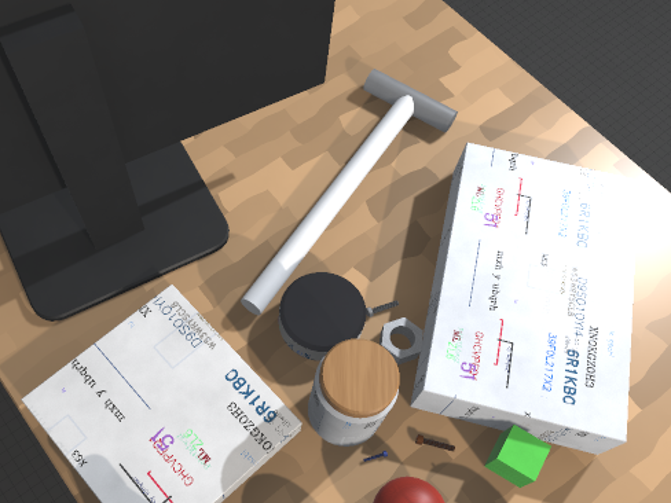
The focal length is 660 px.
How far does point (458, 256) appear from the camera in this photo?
2.178 feet

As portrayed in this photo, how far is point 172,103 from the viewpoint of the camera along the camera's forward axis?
605 millimetres

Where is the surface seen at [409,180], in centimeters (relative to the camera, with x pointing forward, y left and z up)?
(76.9, -8.1, 7.8)

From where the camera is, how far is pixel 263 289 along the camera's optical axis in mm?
656

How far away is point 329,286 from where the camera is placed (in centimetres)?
65.5

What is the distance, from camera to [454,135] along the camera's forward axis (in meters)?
0.806

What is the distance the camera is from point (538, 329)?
63.4cm

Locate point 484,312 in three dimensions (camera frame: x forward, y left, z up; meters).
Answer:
(0.637, -0.139, -0.058)

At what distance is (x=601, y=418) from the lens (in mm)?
598

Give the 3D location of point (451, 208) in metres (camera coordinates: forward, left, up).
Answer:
(0.716, -0.120, 0.044)

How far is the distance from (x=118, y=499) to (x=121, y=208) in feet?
0.908

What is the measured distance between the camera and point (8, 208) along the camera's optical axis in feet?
1.946

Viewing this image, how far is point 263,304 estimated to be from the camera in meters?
0.654
